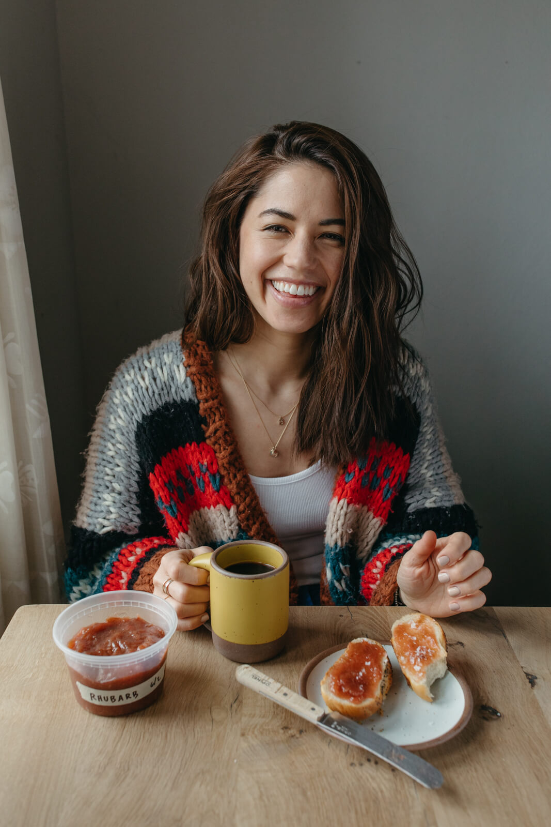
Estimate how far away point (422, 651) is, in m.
0.841
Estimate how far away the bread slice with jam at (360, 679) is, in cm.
78.1
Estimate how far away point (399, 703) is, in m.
0.779
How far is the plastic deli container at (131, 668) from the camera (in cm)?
75.8
